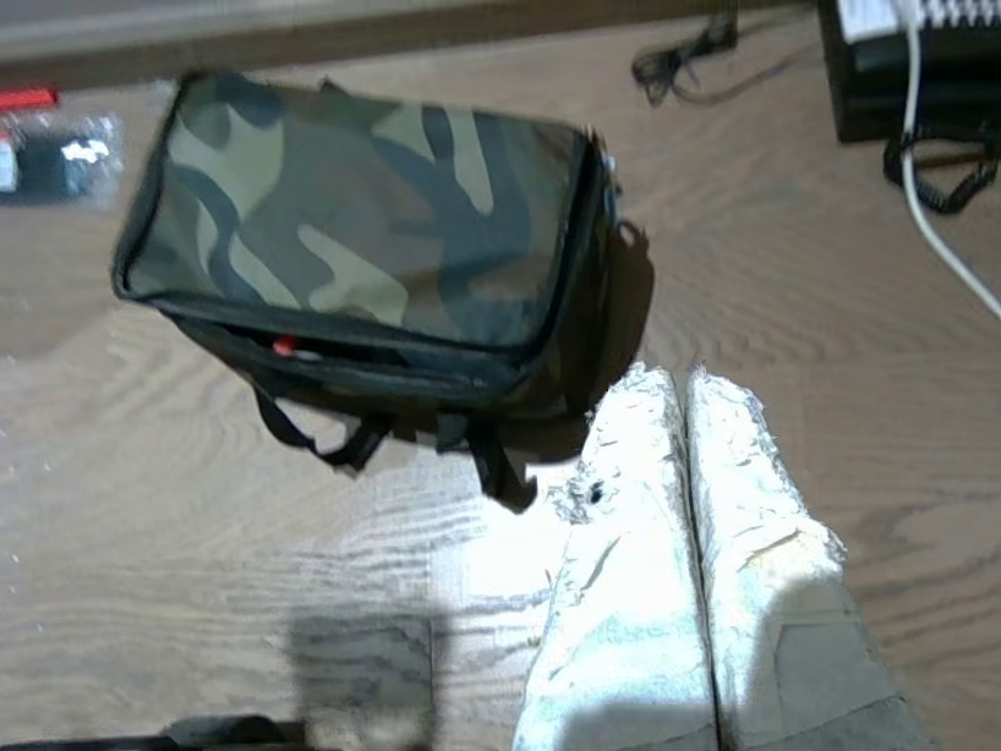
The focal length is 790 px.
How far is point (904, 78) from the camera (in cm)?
66.8
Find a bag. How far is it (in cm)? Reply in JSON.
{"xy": [366, 236], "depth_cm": 55.0}
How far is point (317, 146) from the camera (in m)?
0.56
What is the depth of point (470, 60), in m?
0.78
